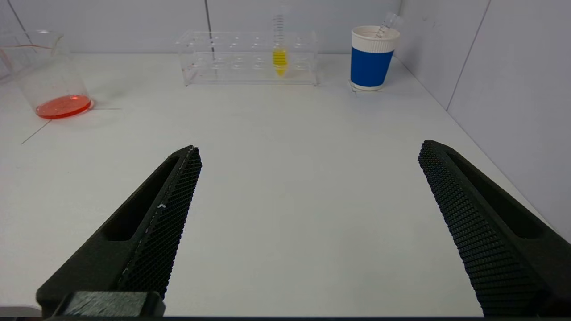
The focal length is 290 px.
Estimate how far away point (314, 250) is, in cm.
25.1
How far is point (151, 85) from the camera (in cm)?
51.4
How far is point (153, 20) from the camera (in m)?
0.612
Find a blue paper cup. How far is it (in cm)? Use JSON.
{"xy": [373, 49], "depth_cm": 45.4}
